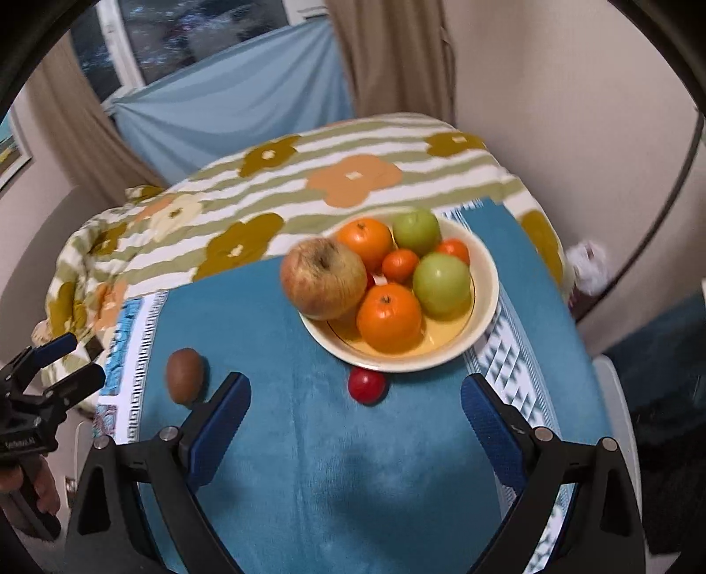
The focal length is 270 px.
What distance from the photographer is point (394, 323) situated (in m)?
0.215

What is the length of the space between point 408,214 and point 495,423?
0.240 m

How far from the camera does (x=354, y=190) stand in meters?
0.723

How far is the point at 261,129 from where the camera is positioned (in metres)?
1.208

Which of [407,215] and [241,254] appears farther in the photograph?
[241,254]

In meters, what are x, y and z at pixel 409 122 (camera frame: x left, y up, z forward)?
(-0.239, 0.769, 0.954)

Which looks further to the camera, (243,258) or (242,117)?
(242,117)

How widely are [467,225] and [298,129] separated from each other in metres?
1.355

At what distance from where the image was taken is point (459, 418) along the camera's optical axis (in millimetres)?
202

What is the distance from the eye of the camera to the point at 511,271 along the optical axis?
0.268 m

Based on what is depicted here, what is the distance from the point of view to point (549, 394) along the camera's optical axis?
19.1cm

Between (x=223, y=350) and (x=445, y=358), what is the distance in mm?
235

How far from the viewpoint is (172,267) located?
712 millimetres

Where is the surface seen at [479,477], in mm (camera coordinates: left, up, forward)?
(-103, -143, 169)

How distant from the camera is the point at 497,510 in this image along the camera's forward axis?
14.8 cm

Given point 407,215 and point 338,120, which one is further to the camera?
point 338,120

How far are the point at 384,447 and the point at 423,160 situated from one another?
0.821 metres

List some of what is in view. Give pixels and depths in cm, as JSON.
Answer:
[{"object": "kiwi", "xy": [185, 382], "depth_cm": 23.3}, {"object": "red fruit", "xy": [367, 387], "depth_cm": 21.1}, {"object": "bowl", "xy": [486, 309], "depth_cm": 22.0}]
